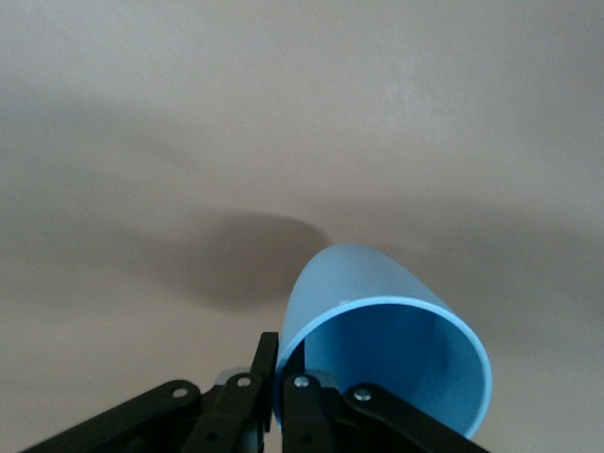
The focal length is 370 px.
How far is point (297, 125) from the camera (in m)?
0.25
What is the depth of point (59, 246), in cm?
25.8
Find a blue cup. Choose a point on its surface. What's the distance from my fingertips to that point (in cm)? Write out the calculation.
Where the fingertips would meet: pixel (282, 368), depth ~ 16.4 cm
Blue cup: pixel (372, 326), depth ~ 22.3 cm
Ahead = object depth - fingertip depth = 22.3 - 16.4 = 5.9 cm
Right of the fingertips ~ 5.1 cm
Down from the fingertips ~ -0.4 cm
Distance = sqrt(ahead**2 + right**2 + down**2) = sqrt(5.9**2 + 5.1**2 + (-0.4)**2) = 7.8 cm
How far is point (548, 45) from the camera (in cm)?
24.5
